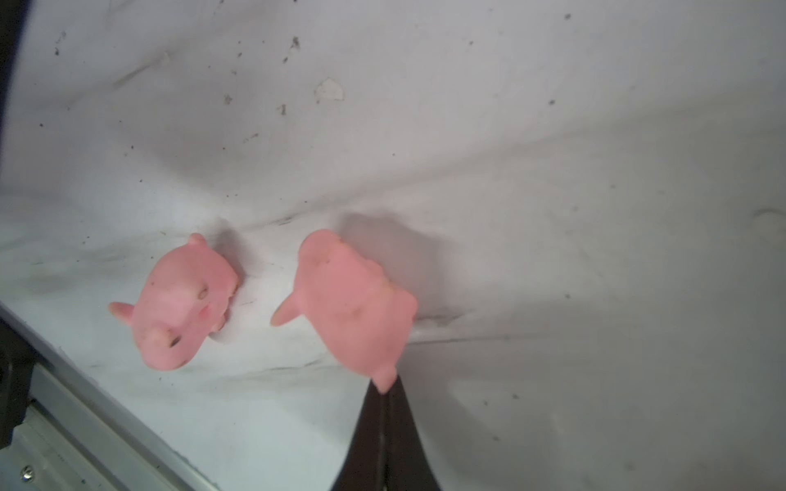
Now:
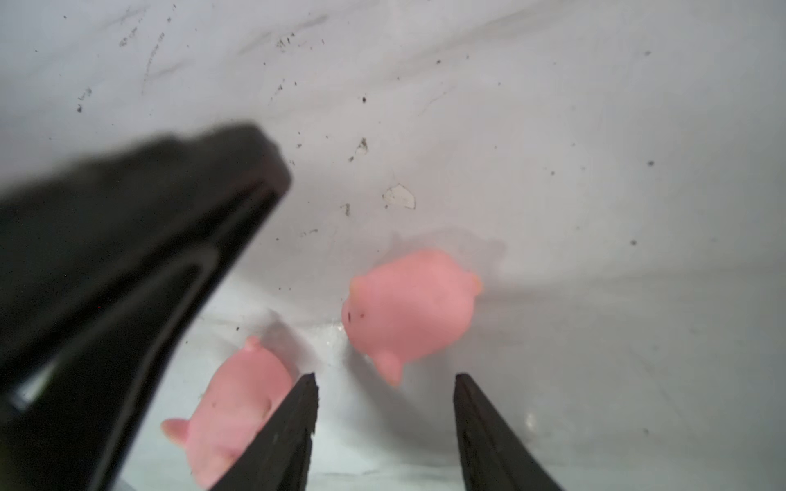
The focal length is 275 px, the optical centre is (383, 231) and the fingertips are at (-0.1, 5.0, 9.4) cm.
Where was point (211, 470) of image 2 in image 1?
[150, 342]
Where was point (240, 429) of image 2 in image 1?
[178, 310]
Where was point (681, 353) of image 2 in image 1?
[600, 211]
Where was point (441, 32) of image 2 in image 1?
out of view
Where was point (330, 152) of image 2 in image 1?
[267, 56]
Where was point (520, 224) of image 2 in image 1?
[441, 100]
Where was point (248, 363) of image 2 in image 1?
[189, 253]
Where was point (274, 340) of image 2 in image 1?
[225, 246]
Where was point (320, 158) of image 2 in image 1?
[258, 63]
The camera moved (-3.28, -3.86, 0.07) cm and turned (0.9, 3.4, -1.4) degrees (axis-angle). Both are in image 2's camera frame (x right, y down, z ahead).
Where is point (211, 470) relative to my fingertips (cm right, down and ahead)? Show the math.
Match in image 1: (150, 342)
Lens distortion: small
Without the rotation = (150, 342) rotated by (-0.9, -3.4, 1.4) degrees = (116, 347)
Parallax in y = 347 - 470 = -123 px
Pixels from centre = 347 - 231 = 116 px
Depth = (focal length × move down - pixels from centre × move ahead) / parallax = (275 × (-3.86) - 116 × 0.07) / (-123) = (-1061.5 - 8.12) / (-123) = -1069.62 / (-123) = 8.7 cm
Right of the camera ≈ -5.4 cm
Down from the camera ≈ 7.1 cm
From the fingertips = (right, down, depth) - fingertips = (-5.4, 7.1, 8.7) - (-0.1, 5.0, 9.4) = (-5.3, 2.1, -0.7) cm
Between the fingers? no
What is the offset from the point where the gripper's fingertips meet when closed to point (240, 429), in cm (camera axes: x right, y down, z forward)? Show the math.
Match in image 1: (178, 310)
Lens distortion: small
Without the rotation = (178, 310) rotated by (-0.9, -3.4, 1.4) degrees = (148, 313)
Parallax in y = 313 - 429 = -116 px
Pixels from centre = 313 - 231 = 82 px
Depth = (focal length × move down - pixels from centre × move ahead) / parallax = (275 × (-3.86) - 82 × 0.07) / (-116) = (-1061.5 - 5.74) / (-116) = -1067.24 / (-116) = 9.2 cm
Right of the camera ≈ -4.8 cm
Down from the camera ≈ 6.2 cm
From the fingertips = (right, down, depth) - fingertips = (-4.8, 6.2, 9.2) - (-0.1, 5.0, 9.4) = (-4.7, 1.2, -0.2) cm
Between the fingers? maybe
